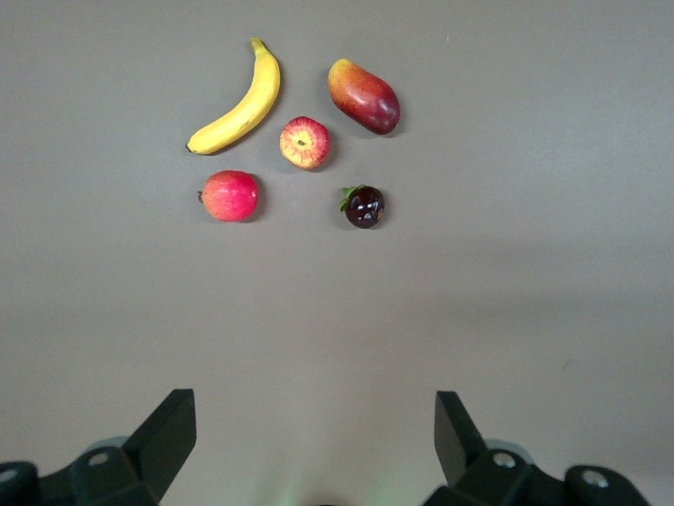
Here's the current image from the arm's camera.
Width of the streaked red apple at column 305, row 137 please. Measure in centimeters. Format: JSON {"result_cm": 6.9}
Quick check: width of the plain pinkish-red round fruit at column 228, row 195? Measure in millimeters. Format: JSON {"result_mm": 82}
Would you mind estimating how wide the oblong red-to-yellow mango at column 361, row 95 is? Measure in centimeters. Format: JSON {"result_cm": 6.3}
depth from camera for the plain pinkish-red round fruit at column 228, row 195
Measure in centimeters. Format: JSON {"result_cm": 57.6}
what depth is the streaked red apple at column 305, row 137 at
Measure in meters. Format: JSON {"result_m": 0.559}
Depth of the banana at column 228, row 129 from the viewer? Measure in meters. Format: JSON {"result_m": 0.591}
